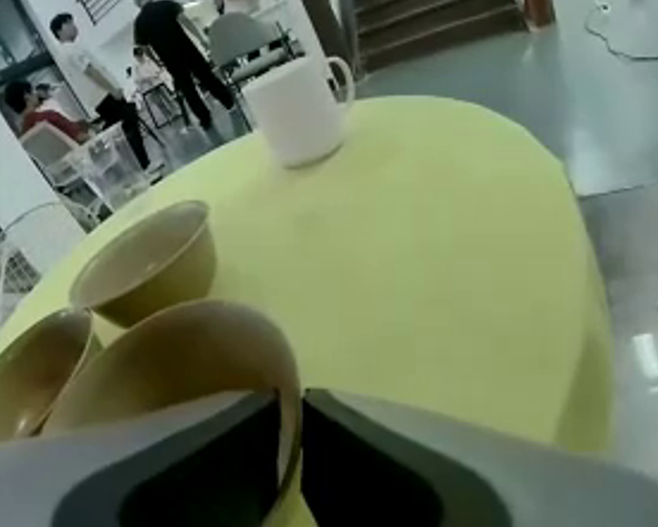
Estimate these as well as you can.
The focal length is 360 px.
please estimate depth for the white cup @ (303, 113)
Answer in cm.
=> 31.4 cm
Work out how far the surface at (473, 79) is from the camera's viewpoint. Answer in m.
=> 1.566 m
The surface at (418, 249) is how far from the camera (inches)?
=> 7.9 in
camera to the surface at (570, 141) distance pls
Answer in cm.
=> 97.5 cm
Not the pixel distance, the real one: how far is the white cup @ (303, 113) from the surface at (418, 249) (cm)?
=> 18.7 cm
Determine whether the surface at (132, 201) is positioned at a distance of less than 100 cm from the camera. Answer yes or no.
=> yes
